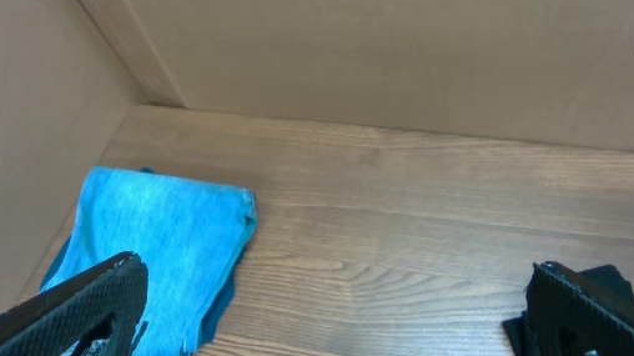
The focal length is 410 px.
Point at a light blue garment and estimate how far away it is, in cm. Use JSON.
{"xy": [174, 219], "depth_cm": 56.1}
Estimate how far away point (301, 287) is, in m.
0.589
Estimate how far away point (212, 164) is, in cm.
72.5
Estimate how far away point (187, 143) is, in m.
0.757
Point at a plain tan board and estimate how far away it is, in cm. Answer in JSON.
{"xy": [38, 89], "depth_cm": 59.8}
